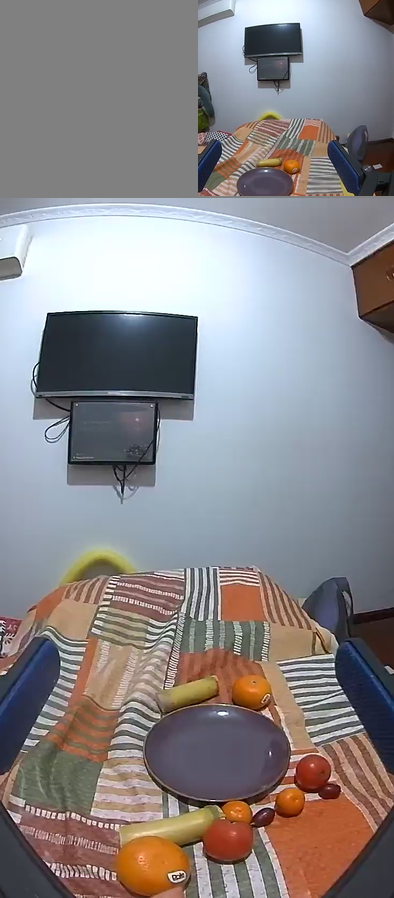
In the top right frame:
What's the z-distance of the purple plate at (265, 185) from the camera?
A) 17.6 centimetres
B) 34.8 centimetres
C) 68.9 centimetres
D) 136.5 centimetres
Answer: B
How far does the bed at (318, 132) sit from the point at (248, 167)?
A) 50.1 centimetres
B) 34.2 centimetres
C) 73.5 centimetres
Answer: A
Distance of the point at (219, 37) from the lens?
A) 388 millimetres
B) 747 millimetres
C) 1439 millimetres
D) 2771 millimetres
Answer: C
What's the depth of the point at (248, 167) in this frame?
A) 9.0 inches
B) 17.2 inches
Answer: B
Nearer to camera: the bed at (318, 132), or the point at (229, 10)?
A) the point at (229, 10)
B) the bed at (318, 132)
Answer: B
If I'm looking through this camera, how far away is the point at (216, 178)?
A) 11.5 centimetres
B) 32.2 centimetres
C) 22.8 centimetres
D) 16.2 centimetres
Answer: B
